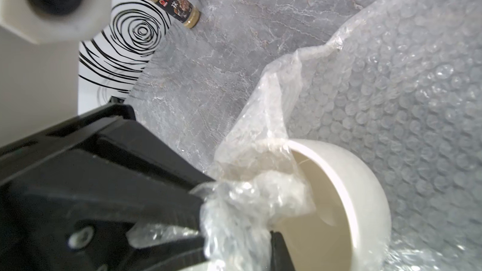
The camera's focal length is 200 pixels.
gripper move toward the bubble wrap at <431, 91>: Right: 4.6 inches / up: 1.8 inches / forward: 3.1 inches.
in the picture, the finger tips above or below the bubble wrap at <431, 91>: Below.
